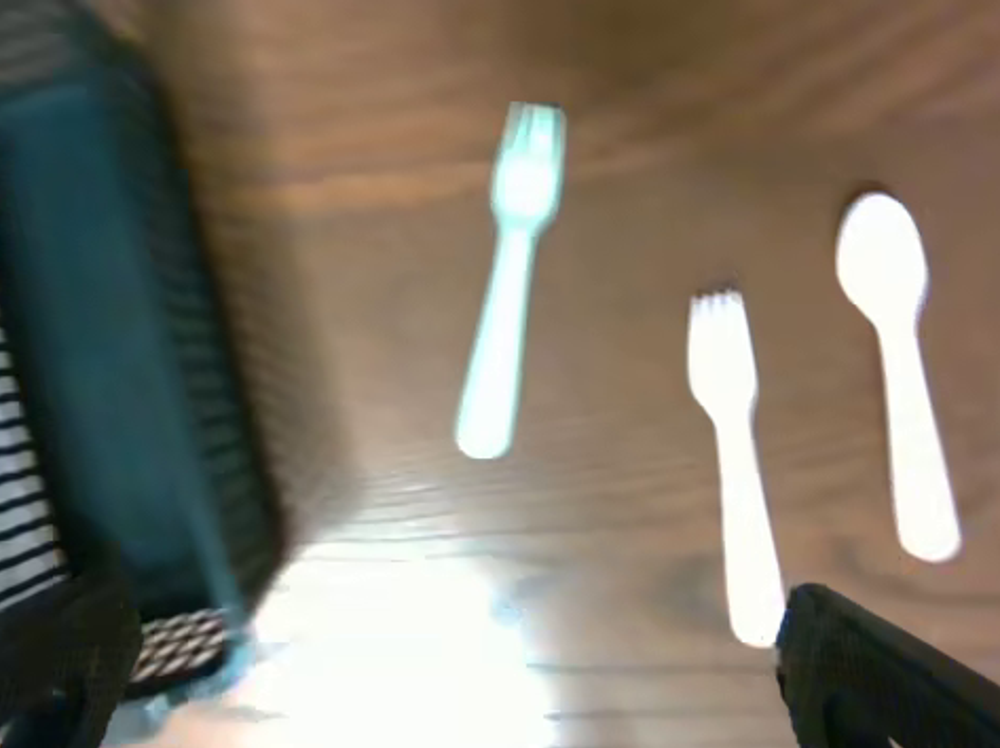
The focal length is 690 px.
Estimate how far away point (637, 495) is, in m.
0.317
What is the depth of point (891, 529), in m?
0.305
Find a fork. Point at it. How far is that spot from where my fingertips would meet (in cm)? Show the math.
Where the fingertips would meet: at (451, 629), depth: about 9.5 cm
Fork: at (527, 178), depth: about 31.6 cm
Ahead = object depth - fingertip depth = 31.6 - 9.5 = 22.1 cm
Right of the fingertips: about 3.5 cm
Down from the fingertips: about -12.7 cm
Total distance = sqrt(ahead^2 + right^2 + down^2) = sqrt(22.1^2 + 3.5^2 + (-12.7)^2) = 25.7 cm
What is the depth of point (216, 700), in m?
0.343
